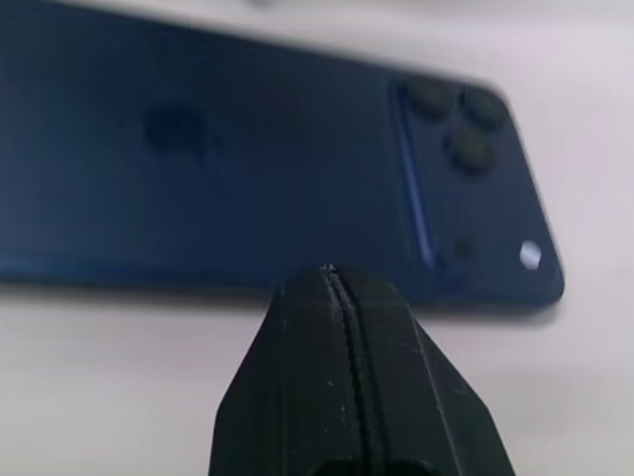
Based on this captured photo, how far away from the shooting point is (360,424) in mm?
61

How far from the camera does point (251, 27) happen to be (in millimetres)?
170

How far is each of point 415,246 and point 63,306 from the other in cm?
8.3

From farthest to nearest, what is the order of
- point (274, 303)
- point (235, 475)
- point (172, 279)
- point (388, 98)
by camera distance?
point (388, 98) → point (172, 279) → point (274, 303) → point (235, 475)

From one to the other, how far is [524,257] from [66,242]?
113mm

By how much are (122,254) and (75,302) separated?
1.3cm

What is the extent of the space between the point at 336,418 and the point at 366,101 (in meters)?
0.118

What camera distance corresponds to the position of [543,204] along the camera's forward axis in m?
0.179

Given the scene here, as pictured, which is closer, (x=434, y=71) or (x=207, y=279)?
(x=207, y=279)

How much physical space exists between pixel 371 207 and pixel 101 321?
71 mm

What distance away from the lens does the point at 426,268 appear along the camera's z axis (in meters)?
0.144

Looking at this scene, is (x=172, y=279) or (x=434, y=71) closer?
(x=172, y=279)

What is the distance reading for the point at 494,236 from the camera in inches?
6.11

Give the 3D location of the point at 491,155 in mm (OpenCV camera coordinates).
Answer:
(49, -23, 166)

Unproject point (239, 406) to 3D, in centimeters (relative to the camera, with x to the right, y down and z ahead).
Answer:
(-0.9, 1.9, 6.4)

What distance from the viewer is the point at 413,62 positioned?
189mm

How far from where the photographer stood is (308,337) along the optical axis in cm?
7.1

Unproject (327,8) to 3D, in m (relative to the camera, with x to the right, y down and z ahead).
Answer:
(0.003, -0.073, 0.185)

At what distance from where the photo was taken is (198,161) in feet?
0.443

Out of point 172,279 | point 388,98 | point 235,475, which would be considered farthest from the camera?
point 388,98

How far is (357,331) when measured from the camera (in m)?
0.072

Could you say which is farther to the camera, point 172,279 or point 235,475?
point 172,279
